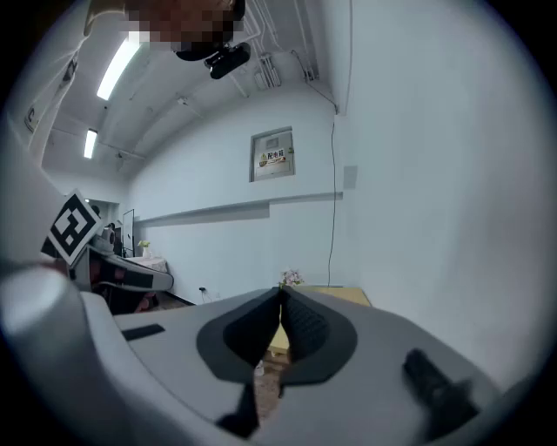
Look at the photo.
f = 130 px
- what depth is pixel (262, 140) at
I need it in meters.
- Depth: 1.31 m.
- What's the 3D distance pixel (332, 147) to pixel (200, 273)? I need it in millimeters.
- Best guess: 2178 mm.
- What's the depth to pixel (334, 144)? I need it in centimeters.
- Depth: 103 cm.
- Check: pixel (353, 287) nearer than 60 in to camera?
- Yes
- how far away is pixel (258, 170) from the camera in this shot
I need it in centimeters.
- I'd say 130 cm.
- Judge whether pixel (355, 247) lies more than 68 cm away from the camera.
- Yes
